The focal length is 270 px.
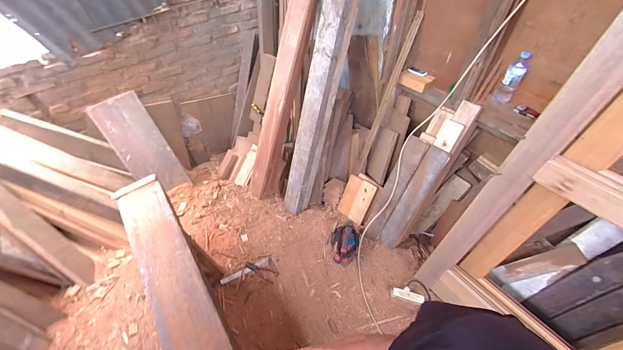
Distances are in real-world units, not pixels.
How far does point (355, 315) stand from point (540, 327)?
77.4 cm

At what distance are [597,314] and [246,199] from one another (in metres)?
1.875

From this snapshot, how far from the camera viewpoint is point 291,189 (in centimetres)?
176.7

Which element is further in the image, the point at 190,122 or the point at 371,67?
the point at 190,122

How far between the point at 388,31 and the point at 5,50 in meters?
2.116

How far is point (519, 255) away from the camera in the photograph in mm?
1377

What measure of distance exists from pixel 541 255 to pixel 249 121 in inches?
79.10

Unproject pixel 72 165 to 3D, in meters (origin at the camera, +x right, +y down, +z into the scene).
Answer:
(-1.367, -0.056, 1.516)

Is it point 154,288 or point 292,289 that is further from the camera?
point 292,289

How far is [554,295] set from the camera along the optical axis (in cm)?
121.7

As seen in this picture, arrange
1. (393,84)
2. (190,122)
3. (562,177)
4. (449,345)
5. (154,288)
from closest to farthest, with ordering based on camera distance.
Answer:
1. (449,345)
2. (562,177)
3. (154,288)
4. (393,84)
5. (190,122)

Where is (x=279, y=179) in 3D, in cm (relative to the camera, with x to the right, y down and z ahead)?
(-22.6, 3.3, 188.7)

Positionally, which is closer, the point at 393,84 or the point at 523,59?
the point at 523,59

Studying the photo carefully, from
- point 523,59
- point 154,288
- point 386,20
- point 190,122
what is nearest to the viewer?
point 154,288

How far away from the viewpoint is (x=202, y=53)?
184.7 centimetres

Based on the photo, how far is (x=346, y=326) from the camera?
133.2 centimetres

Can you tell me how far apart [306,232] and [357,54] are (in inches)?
45.91

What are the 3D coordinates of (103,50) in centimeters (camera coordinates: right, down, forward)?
(-116.0, -69.3, 148.2)

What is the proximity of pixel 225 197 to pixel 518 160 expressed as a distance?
1.659 m

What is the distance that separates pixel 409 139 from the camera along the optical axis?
1.409 meters

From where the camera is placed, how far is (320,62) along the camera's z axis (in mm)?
1301

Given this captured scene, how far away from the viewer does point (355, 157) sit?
181.9cm

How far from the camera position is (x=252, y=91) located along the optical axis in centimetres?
206.0
